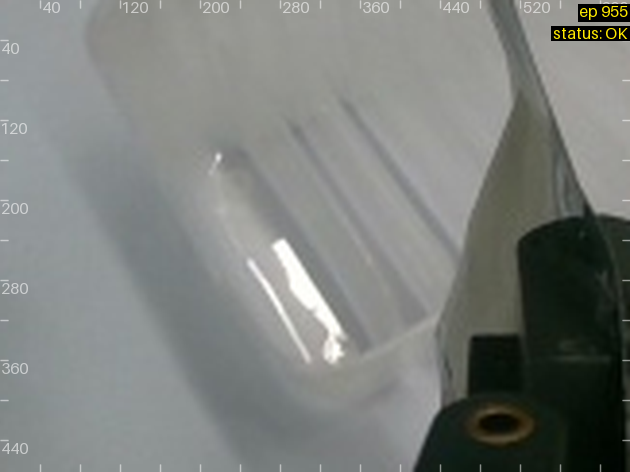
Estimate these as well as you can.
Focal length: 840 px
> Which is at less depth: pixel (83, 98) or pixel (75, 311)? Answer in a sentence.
Pixel (75, 311) is the nearer one.
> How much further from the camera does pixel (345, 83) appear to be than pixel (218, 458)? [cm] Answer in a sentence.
It's 5.8 centimeters farther away.
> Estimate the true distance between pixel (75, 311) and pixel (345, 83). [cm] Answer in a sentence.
That's roughly 13.8 centimeters.
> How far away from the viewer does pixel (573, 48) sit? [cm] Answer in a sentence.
I'd estimate 32.4 centimeters.
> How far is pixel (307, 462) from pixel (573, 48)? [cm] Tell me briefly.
18.8 centimeters or so.
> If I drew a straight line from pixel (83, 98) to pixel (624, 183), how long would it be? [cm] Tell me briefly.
Looks like 23.7 centimeters.
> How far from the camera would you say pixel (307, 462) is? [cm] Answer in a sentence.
The depth is 30.0 centimeters.
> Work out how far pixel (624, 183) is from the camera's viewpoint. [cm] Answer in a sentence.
Its depth is about 29.2 centimeters.
